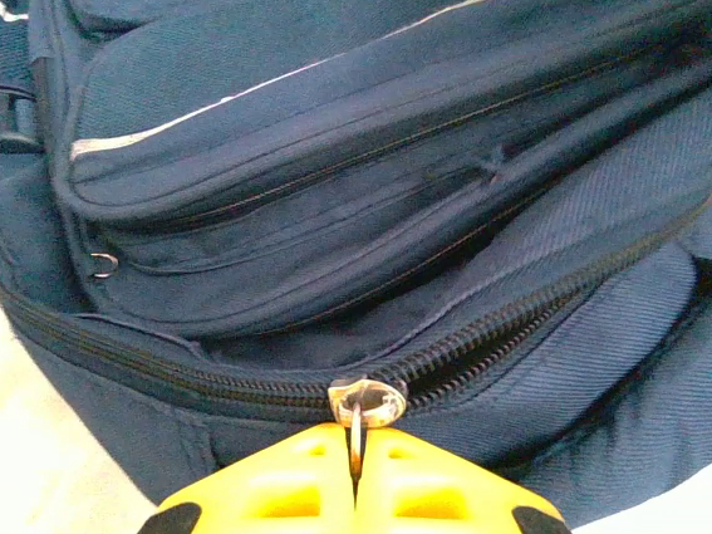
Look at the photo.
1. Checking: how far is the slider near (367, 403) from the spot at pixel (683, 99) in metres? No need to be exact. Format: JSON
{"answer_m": 0.13}
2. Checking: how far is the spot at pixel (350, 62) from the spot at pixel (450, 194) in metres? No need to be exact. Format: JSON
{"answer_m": 0.06}
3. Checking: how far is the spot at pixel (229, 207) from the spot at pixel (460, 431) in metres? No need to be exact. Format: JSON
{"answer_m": 0.09}
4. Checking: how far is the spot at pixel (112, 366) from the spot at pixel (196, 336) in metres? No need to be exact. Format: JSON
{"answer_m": 0.03}
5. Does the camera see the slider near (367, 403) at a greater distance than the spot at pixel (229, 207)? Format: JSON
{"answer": false}
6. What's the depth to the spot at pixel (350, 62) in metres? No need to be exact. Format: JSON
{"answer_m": 0.17}
